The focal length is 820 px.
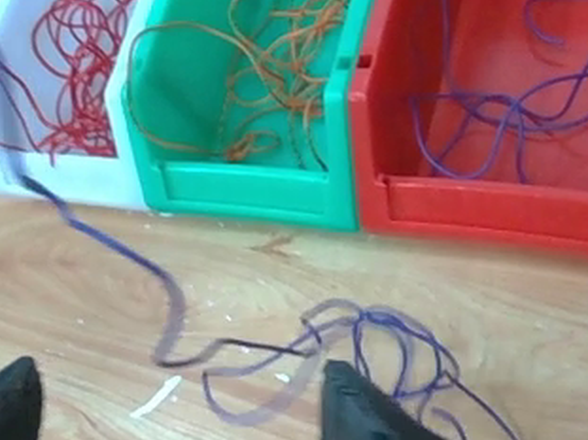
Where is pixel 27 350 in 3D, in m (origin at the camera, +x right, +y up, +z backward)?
(-0.157, -0.077, -0.462)

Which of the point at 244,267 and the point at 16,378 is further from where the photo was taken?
the point at 244,267

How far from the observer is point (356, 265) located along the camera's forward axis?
40.2 centimetres

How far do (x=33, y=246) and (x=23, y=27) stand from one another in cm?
13.3

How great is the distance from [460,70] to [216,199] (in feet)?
0.451

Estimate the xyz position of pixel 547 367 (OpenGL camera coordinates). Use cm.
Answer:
(10.5, -6.2, -34.8)

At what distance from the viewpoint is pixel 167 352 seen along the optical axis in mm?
424

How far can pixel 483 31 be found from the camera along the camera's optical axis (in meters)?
0.424

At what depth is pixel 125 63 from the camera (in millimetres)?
409

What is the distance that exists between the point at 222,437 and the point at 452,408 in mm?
112

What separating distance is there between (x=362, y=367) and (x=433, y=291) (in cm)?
4.8

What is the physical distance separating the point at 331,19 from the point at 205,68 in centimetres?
7.6

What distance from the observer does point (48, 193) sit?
1.521ft

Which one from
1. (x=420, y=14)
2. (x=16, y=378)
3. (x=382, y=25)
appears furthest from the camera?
(x=420, y=14)

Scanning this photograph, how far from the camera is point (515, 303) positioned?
14.35 inches

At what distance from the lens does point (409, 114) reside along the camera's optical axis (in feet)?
1.269

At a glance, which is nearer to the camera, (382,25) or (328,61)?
(382,25)

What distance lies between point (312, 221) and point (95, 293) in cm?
14.9

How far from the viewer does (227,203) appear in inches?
15.90

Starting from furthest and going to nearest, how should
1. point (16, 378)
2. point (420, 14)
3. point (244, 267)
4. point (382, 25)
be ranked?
1. point (244, 267)
2. point (420, 14)
3. point (382, 25)
4. point (16, 378)

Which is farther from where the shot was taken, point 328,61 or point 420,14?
point 328,61

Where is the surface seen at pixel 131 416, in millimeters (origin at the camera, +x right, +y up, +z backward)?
(-86, -104, -417)

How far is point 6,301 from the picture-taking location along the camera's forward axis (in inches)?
19.05
